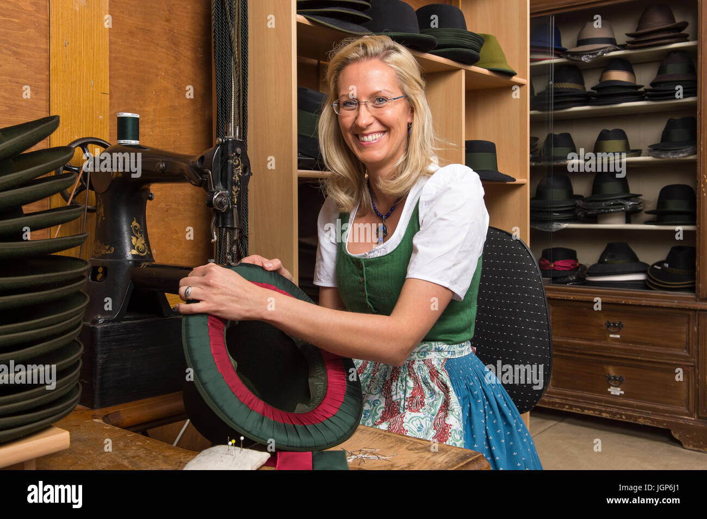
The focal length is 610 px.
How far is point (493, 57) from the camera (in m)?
2.697
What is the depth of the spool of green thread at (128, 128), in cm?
131.3
